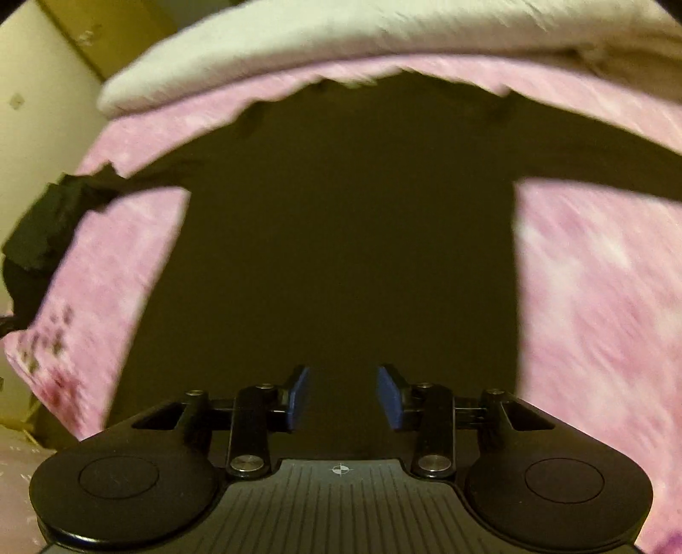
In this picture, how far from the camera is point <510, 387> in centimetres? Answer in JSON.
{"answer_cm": 25.5}
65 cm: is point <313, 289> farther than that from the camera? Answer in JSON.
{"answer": false}
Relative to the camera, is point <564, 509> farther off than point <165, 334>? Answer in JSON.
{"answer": false}
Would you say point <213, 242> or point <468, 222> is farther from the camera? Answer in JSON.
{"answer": "point <213, 242>"}
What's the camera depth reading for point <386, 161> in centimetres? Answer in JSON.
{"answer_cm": 39.8}
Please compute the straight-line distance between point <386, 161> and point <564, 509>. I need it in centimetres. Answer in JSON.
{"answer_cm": 42.6}
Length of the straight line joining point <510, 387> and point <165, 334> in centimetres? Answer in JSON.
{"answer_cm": 42.9}
